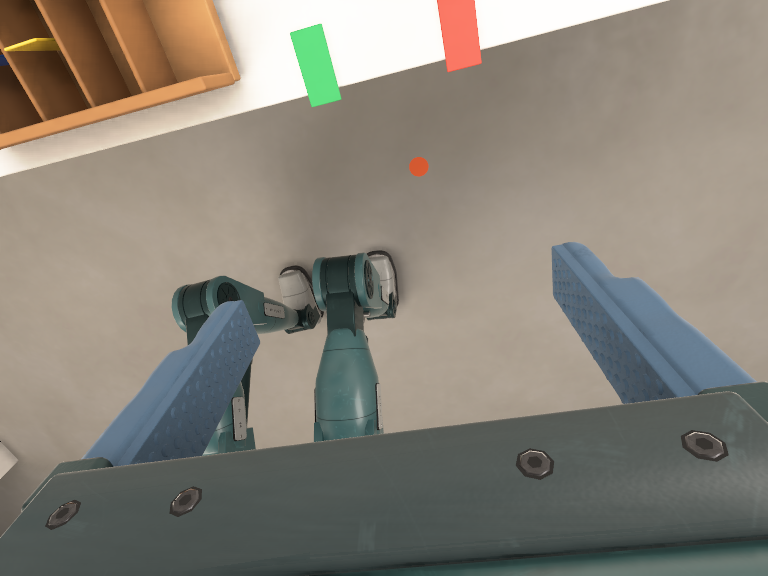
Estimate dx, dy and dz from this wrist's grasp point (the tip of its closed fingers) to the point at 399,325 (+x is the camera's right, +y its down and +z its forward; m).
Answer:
(0.045, 0.116, 1.181)

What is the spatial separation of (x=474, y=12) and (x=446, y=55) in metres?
0.035

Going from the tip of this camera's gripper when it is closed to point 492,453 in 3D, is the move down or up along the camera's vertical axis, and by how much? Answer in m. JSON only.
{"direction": "down", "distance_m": 0.020}

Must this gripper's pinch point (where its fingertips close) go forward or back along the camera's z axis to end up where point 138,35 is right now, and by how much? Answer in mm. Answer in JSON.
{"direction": "forward", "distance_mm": 158}

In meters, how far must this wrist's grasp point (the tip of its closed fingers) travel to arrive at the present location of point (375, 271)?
0.729

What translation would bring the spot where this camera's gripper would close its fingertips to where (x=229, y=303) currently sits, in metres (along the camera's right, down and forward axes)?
(-0.060, 0.002, 0.000)

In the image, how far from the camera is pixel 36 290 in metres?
1.388

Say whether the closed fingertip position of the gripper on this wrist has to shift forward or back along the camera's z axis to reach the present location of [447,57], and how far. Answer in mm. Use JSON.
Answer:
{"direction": "forward", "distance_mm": 188}

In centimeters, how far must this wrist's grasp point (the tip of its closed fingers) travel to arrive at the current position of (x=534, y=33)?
29.2

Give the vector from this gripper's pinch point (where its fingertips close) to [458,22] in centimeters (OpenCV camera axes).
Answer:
(5.4, -21.1, 17.5)

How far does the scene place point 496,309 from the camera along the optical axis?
1273 mm

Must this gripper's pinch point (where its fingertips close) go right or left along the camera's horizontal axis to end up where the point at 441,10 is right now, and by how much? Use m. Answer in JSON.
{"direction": "right", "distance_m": 0.041}

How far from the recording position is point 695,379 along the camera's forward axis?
77 millimetres

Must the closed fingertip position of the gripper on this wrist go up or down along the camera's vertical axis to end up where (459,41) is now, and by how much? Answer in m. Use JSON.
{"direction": "up", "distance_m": 0.200}

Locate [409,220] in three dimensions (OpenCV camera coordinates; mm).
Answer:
(70, -186, 1154)

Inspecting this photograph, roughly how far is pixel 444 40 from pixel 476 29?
26 mm

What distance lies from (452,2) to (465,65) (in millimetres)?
45

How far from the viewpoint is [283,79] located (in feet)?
1.184

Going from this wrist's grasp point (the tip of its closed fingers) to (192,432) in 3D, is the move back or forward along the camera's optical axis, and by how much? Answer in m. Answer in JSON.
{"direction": "back", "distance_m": 0.040}

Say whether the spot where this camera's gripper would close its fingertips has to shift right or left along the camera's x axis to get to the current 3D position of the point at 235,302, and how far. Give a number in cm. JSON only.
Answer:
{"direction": "left", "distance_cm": 5.9}
